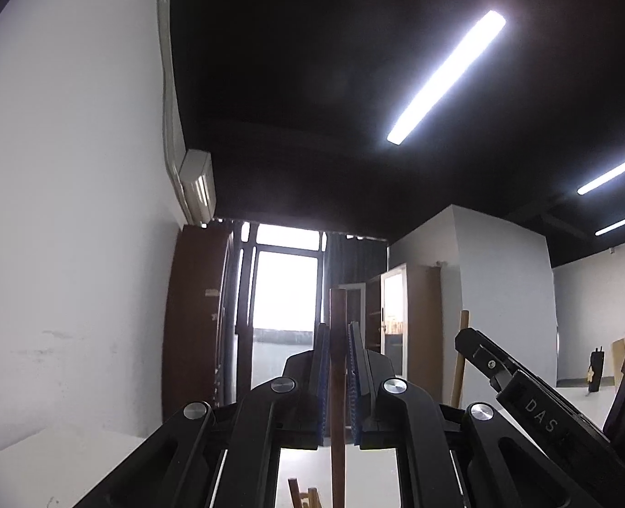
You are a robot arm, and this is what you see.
In this image, the depth of the spot at [432, 173] is roughly 2.57 meters.
In terms of distance to the camera, between the spot at [533, 172] and the spot at [422, 85] the larger belongs to the spot at [533, 172].
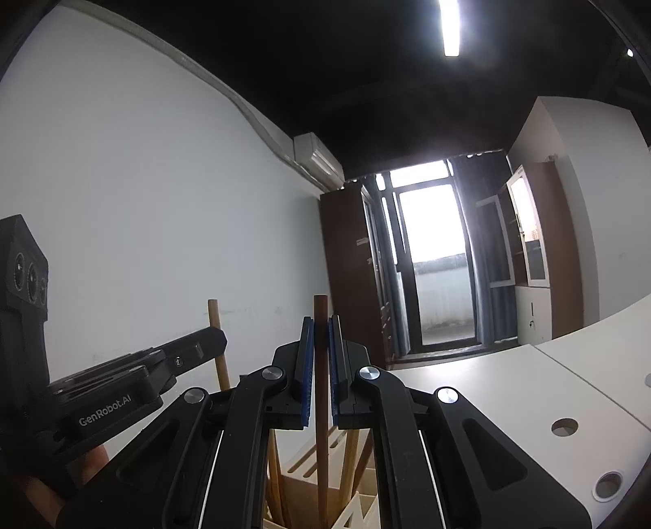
In this image, the depth of the spot at [132, 322] is roughly 0.62 meters.
In terms of distance to the camera, between the spot at [348, 226] and the spot at [291, 197] the larger belongs to the spot at [348, 226].
